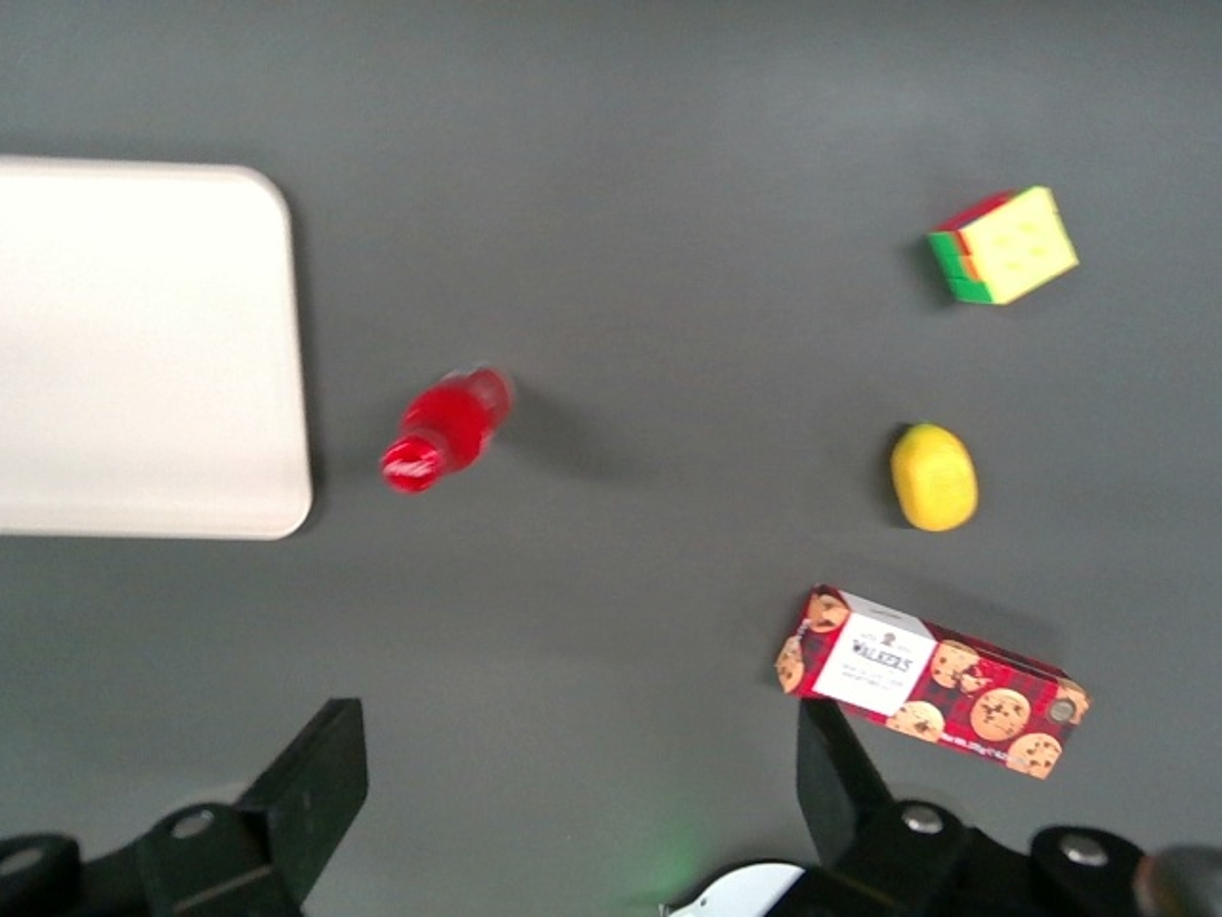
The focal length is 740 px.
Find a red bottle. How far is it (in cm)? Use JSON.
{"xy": [447, 428], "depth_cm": 41.3}
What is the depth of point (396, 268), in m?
0.53
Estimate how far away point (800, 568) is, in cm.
60.0
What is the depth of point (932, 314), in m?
0.55
